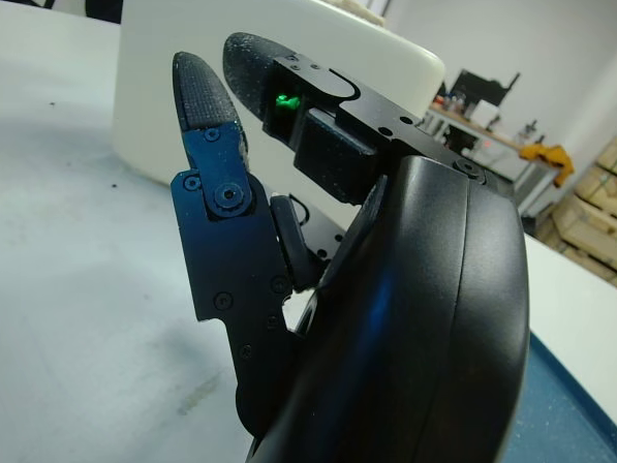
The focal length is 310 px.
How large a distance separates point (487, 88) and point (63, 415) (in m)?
3.438

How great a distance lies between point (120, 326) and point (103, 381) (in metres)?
0.028

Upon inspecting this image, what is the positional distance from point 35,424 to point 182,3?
227 millimetres

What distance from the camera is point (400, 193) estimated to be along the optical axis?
0.069m

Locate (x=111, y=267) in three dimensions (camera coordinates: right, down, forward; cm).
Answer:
(-11.2, 2.0, 17.5)

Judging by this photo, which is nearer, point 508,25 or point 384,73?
point 384,73

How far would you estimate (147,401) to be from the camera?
0.128m

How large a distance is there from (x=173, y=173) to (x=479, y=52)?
3.773 metres

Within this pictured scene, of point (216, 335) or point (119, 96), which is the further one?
point (119, 96)

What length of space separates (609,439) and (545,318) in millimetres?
139

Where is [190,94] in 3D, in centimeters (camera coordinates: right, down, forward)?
(-3.3, -3.9, 8.7)

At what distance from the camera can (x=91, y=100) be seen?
1.109 ft

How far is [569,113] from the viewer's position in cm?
270.4

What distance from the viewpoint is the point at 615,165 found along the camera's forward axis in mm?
2186

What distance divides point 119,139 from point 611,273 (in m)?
2.977

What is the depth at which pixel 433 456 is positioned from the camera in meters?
0.047

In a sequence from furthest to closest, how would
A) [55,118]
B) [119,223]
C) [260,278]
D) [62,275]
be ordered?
[55,118], [119,223], [62,275], [260,278]

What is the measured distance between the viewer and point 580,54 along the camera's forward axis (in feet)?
8.478

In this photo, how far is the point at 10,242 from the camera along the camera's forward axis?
16.0cm

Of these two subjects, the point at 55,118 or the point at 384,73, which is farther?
the point at 55,118

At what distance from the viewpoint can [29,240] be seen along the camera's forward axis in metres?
0.166

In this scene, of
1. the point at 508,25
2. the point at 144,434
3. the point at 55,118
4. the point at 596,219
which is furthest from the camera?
the point at 508,25

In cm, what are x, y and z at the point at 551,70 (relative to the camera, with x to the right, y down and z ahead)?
(217.3, -143.8, 273.1)
